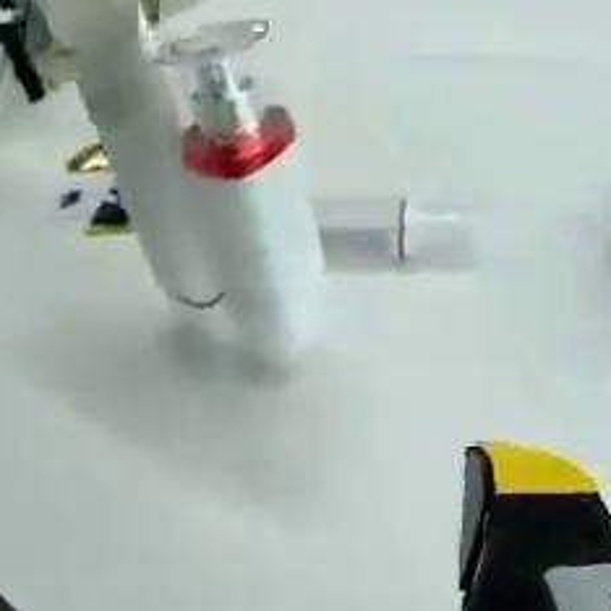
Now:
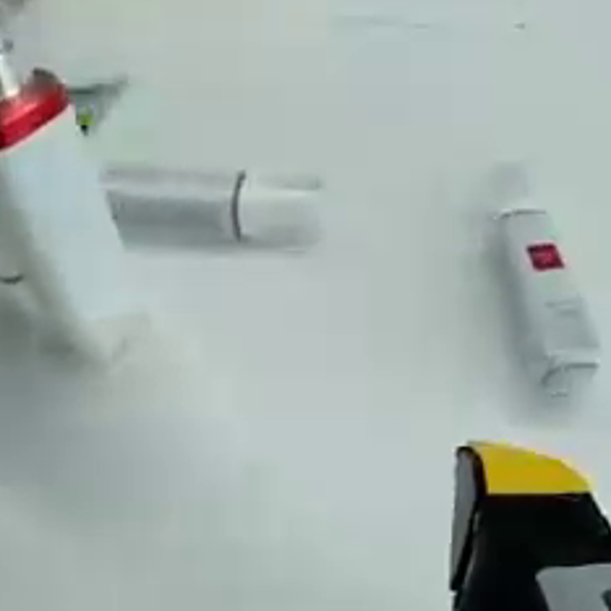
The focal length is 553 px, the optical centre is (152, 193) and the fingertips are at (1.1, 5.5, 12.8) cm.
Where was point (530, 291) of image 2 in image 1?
out of view
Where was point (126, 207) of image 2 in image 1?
[322, 233]
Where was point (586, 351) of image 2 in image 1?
out of view
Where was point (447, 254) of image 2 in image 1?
[582, 261]
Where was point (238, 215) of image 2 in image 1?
[403, 238]
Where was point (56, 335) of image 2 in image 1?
[251, 353]
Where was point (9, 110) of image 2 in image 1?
[248, 143]
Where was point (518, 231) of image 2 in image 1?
out of view
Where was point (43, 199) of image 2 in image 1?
[270, 224]
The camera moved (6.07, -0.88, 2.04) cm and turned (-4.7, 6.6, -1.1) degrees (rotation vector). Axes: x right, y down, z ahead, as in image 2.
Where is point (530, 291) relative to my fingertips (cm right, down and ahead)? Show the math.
In image 1: out of view, so can't triangulate
Depth ≈ 18.1 cm
Right of the camera ≈ 15.1 cm
Down from the camera ≈ 3.9 cm
From the fingertips = (right, down, depth) − fingertips = (15.1, 3.9, 18.1) − (1.1, 5.5, 12.8) = (14.0, -1.6, 5.3) cm
Between the fingers? no
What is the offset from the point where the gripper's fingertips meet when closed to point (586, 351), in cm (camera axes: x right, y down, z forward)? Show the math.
In image 1: out of view, so can't triangulate
Depth ≈ 15.3 cm
Right of the camera ≈ 16.2 cm
Down from the camera ≈ 5.9 cm
From the fingertips = (right, down, depth) − fingertips = (16.2, 5.9, 15.3) − (1.1, 5.5, 12.8) = (15.1, 0.4, 2.5) cm
Between the fingers? no
